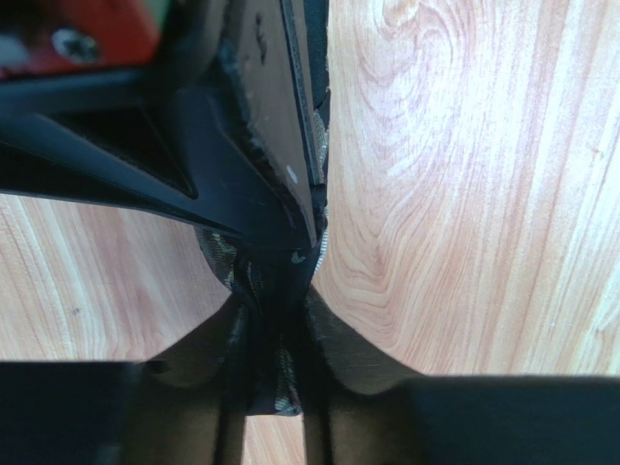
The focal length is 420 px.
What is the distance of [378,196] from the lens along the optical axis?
13.6 centimetres

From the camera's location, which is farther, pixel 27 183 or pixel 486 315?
pixel 486 315

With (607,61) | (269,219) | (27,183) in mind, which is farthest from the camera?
(607,61)

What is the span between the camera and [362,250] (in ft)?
0.475

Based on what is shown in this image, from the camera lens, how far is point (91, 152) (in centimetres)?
6.8

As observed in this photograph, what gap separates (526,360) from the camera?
170 mm

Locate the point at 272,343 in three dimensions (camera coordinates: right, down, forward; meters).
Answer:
(-0.011, 0.032, 0.119)

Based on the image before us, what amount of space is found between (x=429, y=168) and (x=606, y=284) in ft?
0.260

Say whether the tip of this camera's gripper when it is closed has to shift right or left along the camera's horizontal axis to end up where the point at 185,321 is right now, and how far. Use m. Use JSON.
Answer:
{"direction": "left", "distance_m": 0.037}

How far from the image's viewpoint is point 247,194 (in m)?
0.083

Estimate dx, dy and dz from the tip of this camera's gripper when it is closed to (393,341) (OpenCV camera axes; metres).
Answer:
(0.044, 0.022, 0.016)

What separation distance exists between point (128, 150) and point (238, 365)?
4.3 cm

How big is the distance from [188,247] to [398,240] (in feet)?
0.236

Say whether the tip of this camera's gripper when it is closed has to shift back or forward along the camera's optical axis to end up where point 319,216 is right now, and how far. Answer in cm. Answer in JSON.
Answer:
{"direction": "back", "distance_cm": 4.3}

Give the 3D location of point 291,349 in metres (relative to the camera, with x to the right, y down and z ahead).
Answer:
(-0.005, 0.033, 0.119)

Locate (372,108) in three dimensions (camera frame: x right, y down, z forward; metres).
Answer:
(0.018, -0.036, 0.122)

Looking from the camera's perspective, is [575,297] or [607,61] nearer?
[607,61]

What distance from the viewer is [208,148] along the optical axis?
68mm

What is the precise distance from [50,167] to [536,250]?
0.473ft

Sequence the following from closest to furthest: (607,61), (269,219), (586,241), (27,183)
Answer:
(27,183) < (269,219) < (607,61) < (586,241)

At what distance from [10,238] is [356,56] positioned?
0.132 metres

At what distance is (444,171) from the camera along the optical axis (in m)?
0.132

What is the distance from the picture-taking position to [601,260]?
5.81 inches

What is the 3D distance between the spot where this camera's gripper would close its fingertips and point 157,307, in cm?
4.8

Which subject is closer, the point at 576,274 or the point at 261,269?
the point at 261,269

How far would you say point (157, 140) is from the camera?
0.069m

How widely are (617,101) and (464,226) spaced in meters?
0.052
